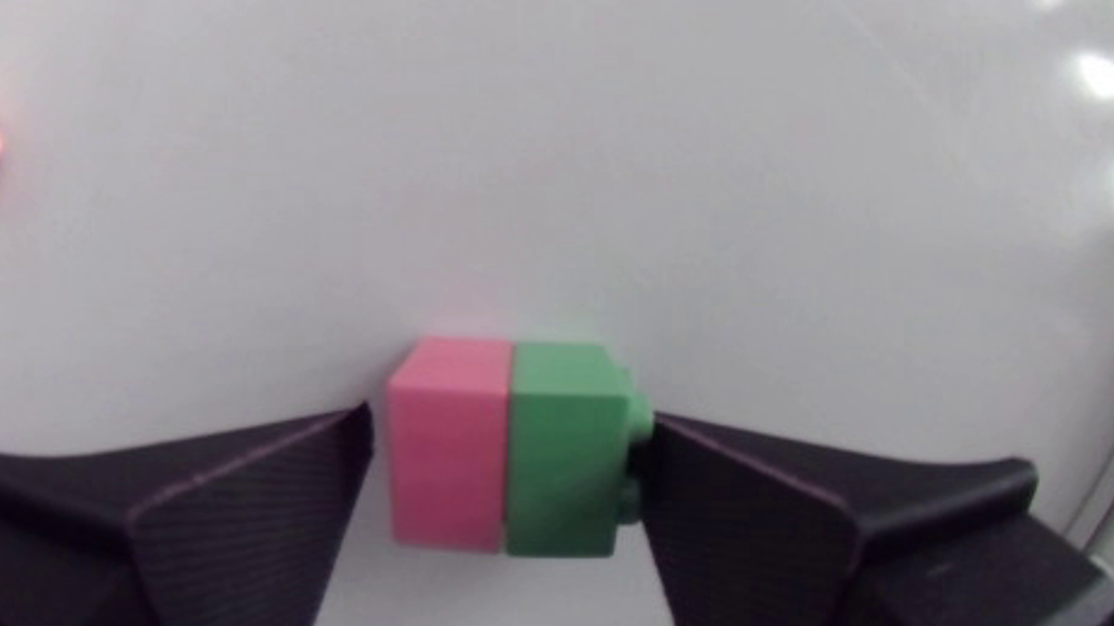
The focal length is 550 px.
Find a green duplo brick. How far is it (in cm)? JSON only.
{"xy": [578, 416], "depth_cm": 8.0}
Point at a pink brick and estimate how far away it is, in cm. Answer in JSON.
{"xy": [450, 385], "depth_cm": 8.3}
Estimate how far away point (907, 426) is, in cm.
10.9
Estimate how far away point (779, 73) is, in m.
0.10
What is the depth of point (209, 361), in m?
0.12
